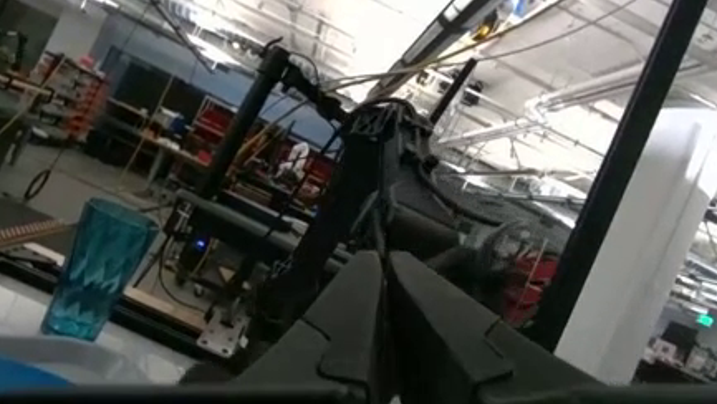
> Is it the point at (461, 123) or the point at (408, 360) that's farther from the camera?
The point at (461, 123) is the farther one.
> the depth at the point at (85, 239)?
It's about 62 centimeters away.
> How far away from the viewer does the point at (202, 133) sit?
Roughly 506 centimeters from the viewpoint.
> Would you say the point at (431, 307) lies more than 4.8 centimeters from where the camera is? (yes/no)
yes
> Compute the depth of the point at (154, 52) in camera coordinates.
Estimated at 504 centimeters.
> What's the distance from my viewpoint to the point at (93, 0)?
The point at (93, 0) sits about 491 centimeters away.
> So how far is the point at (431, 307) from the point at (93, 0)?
Straight line: 579 centimeters.
